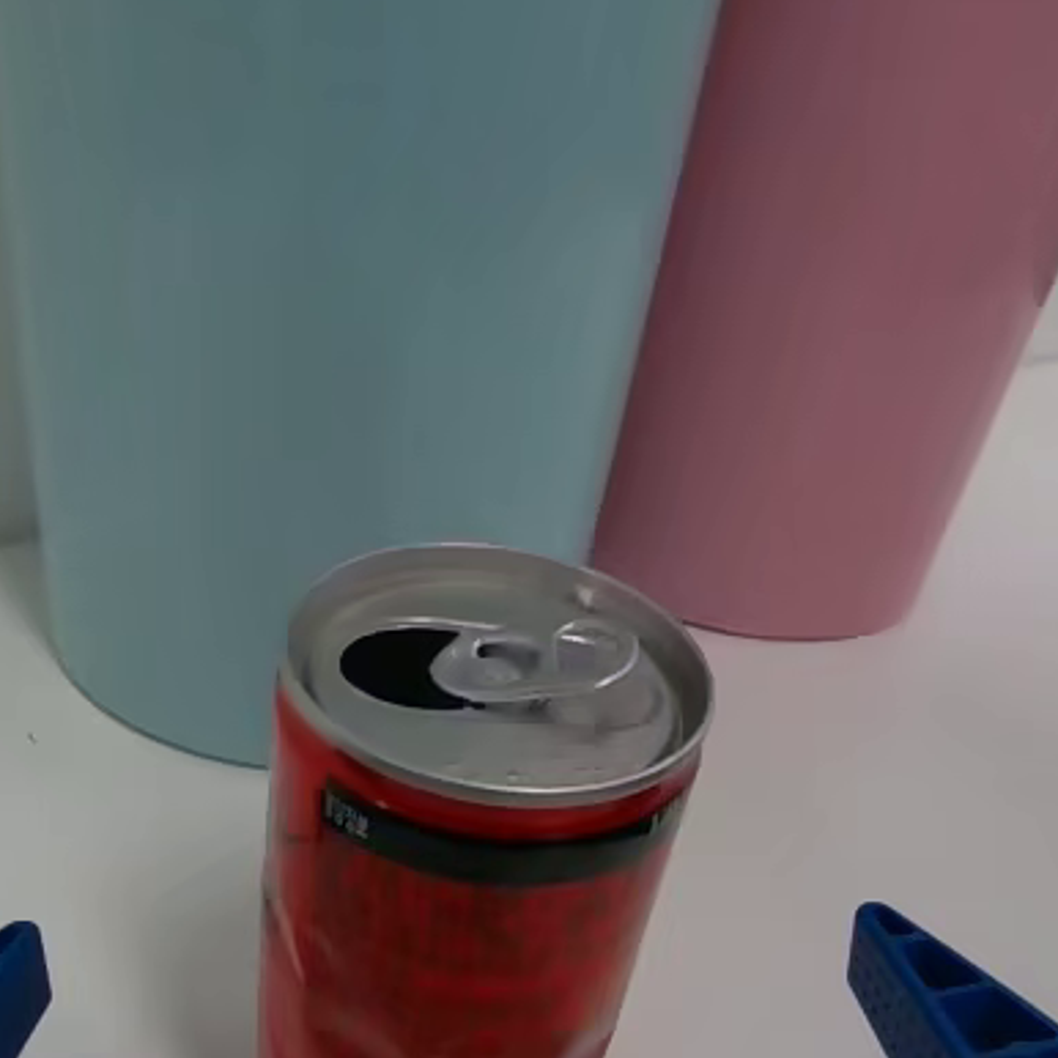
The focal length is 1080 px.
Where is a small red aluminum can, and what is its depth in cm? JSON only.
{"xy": [481, 938], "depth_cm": 12.0}
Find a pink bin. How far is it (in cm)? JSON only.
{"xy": [905, 201], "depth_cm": 27.3}
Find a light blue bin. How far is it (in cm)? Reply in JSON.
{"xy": [357, 171], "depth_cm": 19.0}
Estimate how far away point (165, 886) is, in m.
0.229
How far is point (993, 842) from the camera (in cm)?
27.0
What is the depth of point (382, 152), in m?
0.188
